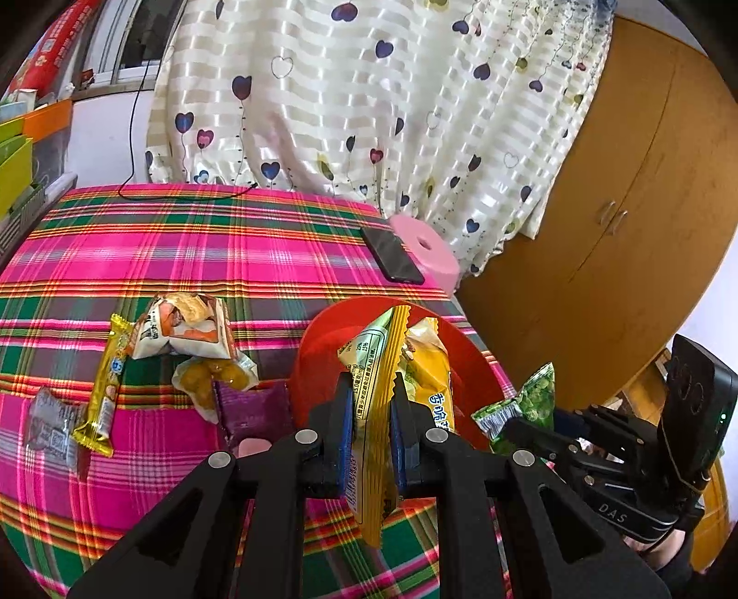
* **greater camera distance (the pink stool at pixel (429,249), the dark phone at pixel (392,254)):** The pink stool
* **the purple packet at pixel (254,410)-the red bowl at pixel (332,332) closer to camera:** The purple packet
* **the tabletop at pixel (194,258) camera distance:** 13in
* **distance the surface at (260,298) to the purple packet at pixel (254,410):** 6in
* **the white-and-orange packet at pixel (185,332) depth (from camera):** 8in
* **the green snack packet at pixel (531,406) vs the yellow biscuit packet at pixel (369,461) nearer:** The yellow biscuit packet
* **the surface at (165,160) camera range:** 18in
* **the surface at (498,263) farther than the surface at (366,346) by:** 36in
